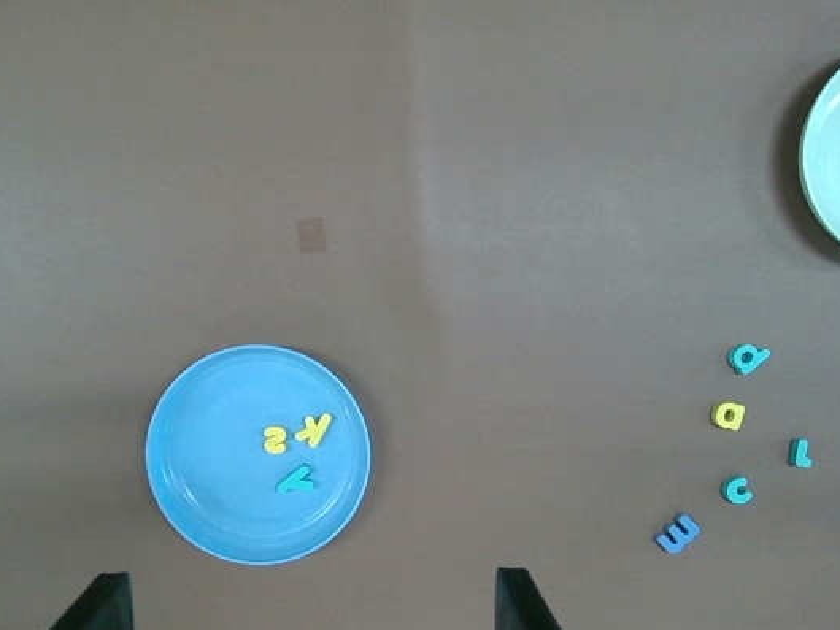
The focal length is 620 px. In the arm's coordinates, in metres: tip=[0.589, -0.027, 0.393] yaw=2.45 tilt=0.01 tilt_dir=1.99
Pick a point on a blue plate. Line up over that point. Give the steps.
Blue plate: pixel (258, 497)
Where the gripper would land: (341, 381)
Error right in the image: about -0.078 m
Error up in the image: about -0.108 m
Image right, in the arm's axes = (cos(yaw), sin(yaw)) = (cos(2.45), sin(2.45)) = (-0.770, 0.638)
Image up, in the arm's axes = (-sin(yaw), cos(yaw)) = (-0.638, -0.770)
Move = error right * image right + error up * image up = -0.078 * (-0.770, 0.638) + (-0.108) * (-0.638, -0.770) = (0.129, 0.033) m
Target = tip + move = (0.589, -0.027) + (0.129, 0.033) = (0.718, 0.006) m
Distance to move = sqrt(0.129^2 + 0.033^2) = 0.133 m
Already lined up (within 0.02 m)? 0.133 >= 0.02, so no
